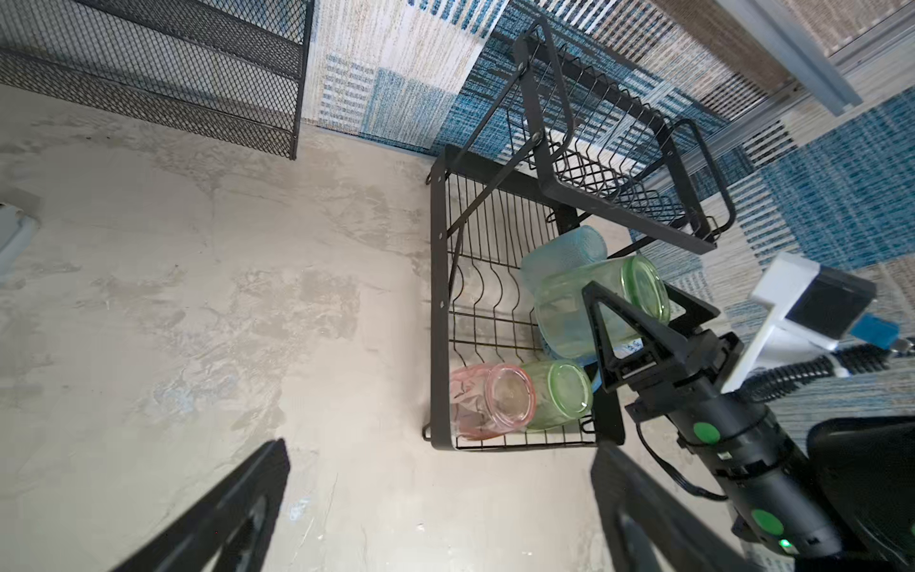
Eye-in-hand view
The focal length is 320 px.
how far ahead along the gripper direction is the peach-pink cup @ <494, 402>
(in millimetres) Answer in a sentence.
Answer: The along-axis distance from the fingertips to the peach-pink cup @ <494, 402> works out to 173 mm.
how far left-right is the peach-pink cup @ <494, 402> relative to the hand
(in millimetres) Answer in a sentence.
Answer: The lateral move that lines the hand up with the peach-pink cup @ <494, 402> is 53 mm right.
